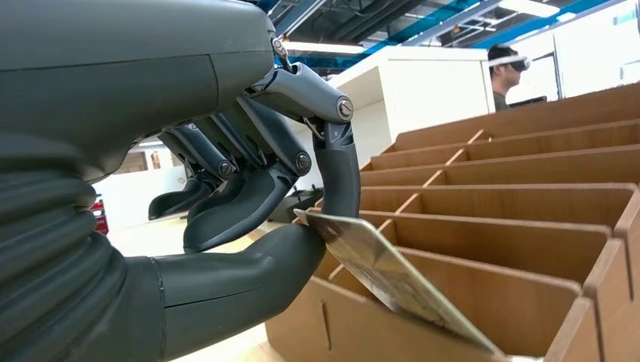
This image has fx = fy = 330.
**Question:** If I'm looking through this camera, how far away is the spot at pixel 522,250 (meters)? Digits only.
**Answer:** 0.124

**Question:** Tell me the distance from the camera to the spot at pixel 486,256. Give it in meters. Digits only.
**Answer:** 0.138

